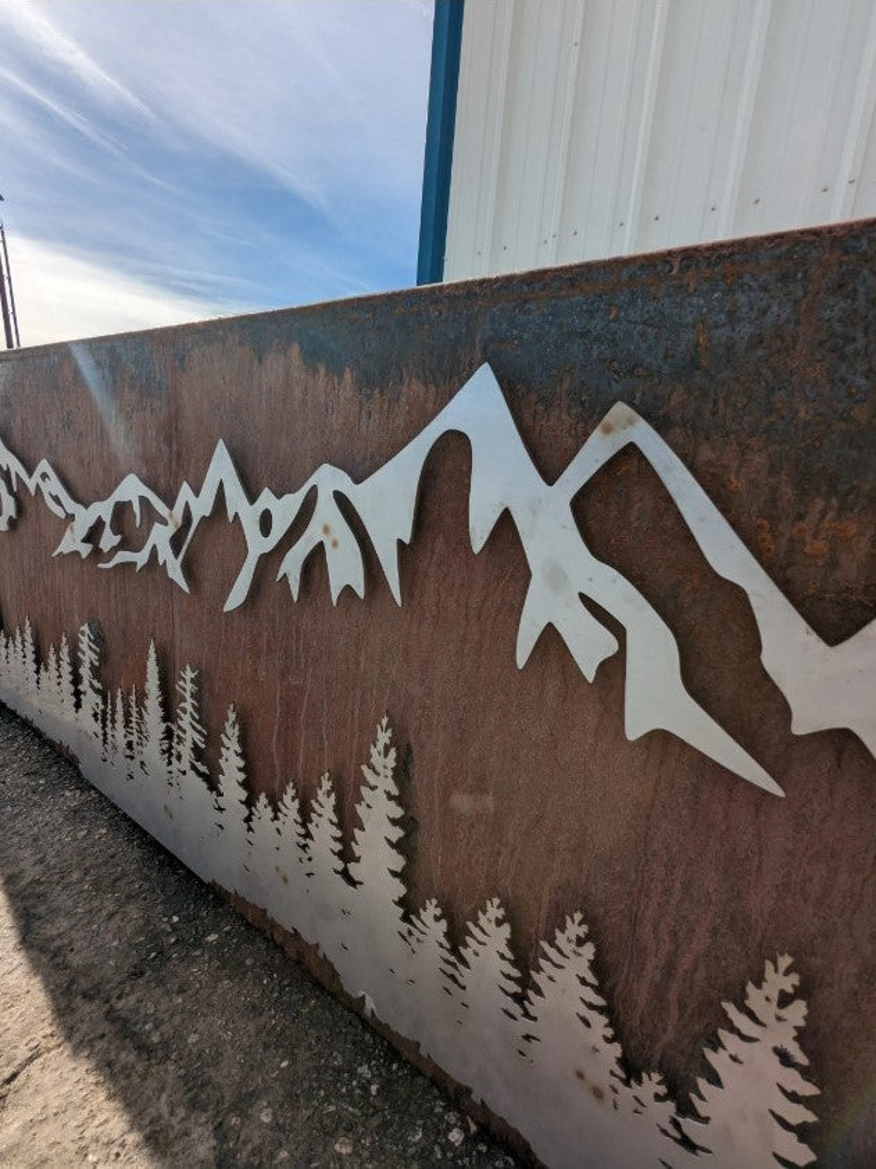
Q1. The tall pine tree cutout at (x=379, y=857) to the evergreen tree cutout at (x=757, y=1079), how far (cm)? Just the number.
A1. 63.8

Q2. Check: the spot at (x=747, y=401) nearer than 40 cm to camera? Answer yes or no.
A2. no

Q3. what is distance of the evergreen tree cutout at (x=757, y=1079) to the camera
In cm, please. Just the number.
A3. 84.4

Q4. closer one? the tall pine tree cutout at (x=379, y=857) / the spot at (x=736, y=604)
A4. spot at (x=736, y=604)

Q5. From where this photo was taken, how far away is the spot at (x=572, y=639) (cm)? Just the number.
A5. 91.4

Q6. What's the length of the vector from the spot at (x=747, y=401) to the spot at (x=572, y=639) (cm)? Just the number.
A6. 36.3

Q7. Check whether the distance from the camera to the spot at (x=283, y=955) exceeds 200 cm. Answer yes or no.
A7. no

